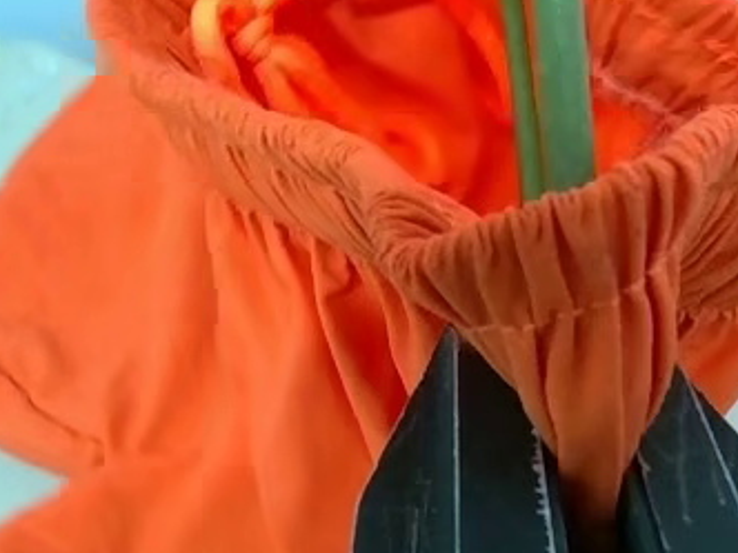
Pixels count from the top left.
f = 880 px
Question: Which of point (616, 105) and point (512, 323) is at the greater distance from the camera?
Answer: point (616, 105)

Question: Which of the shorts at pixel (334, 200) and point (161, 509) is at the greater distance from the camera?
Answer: point (161, 509)

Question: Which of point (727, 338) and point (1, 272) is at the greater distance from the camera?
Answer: point (1, 272)

